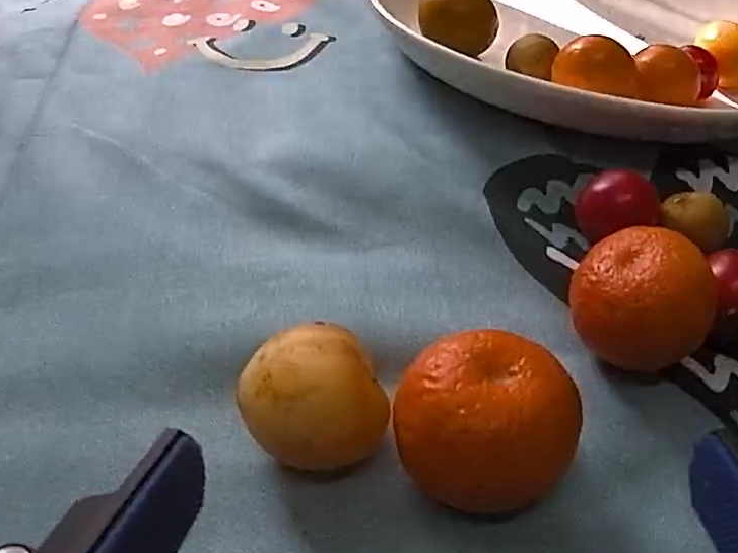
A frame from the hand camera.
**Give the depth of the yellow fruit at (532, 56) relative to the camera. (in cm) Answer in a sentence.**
The yellow fruit at (532, 56) lies at roughly 27.5 cm from the camera.

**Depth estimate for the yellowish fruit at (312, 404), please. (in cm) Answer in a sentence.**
Along the camera's viewing axis, the yellowish fruit at (312, 404) is 13.8 cm out.

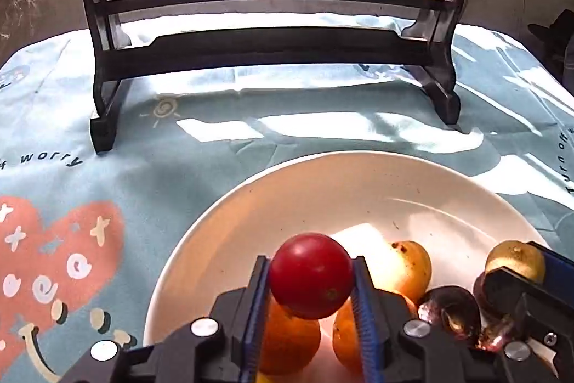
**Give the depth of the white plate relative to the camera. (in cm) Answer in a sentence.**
The white plate lies at roughly 23.0 cm from the camera.

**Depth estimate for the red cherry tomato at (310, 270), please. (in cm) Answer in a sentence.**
Along the camera's viewing axis, the red cherry tomato at (310, 270) is 10.2 cm out.

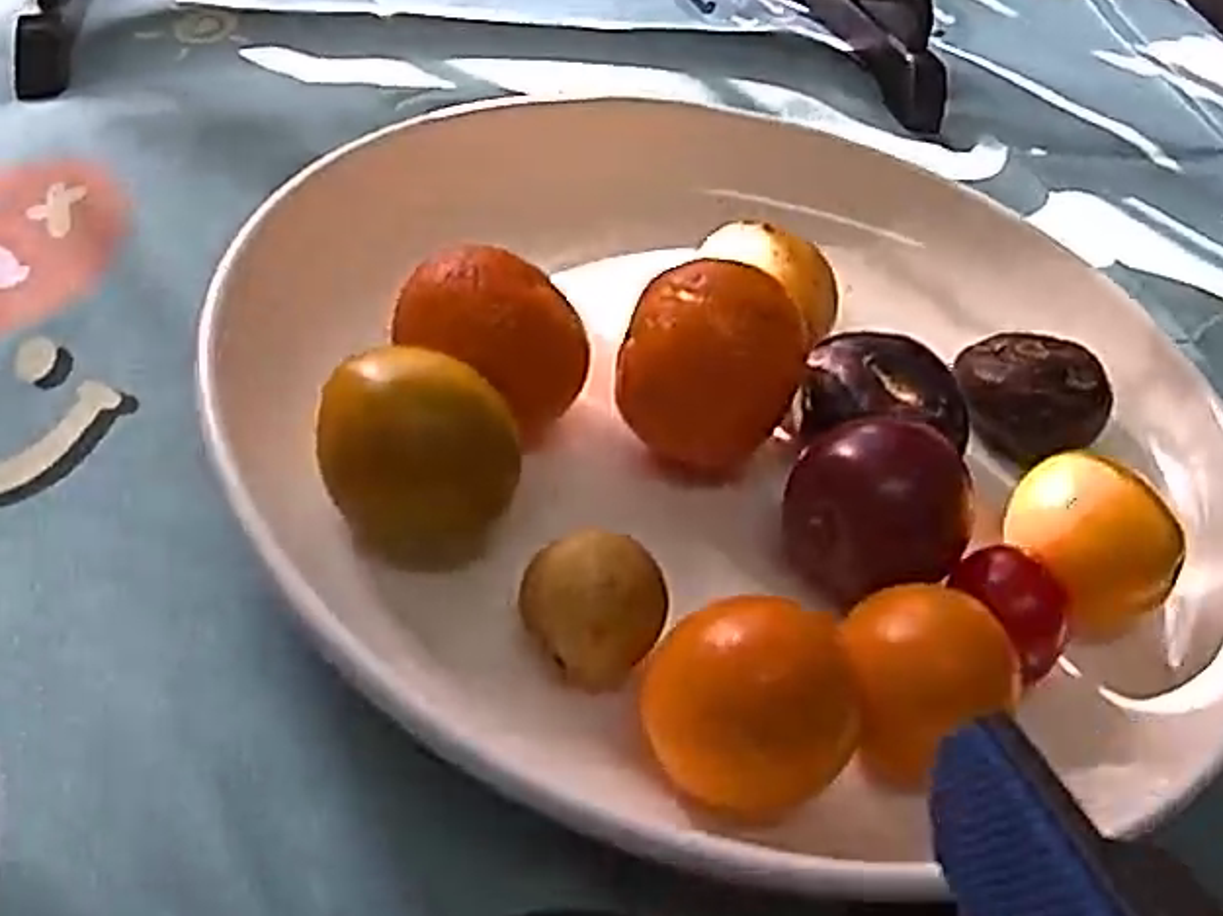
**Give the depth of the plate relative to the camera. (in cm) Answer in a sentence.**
The plate lies at roughly 34.9 cm from the camera.

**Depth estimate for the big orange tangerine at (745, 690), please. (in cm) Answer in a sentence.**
Along the camera's viewing axis, the big orange tangerine at (745, 690) is 18.3 cm out.

